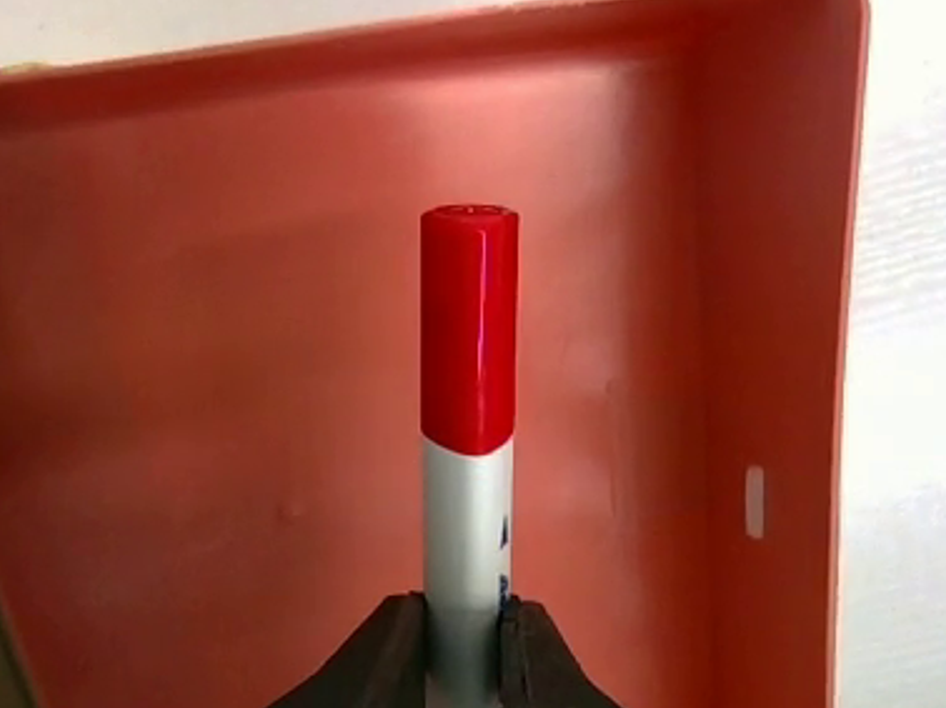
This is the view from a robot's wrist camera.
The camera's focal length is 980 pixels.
Are the gripper fingertips closer than 2 in to the red-orange tray at 171,449? -> Nope
How far away does the red cap at 471,374 sit from the point where this was shot in inches? Number only. -> 4.7
Is the arm lined up on the red cap at 471,374, give or take 0.99 in? -> Nope
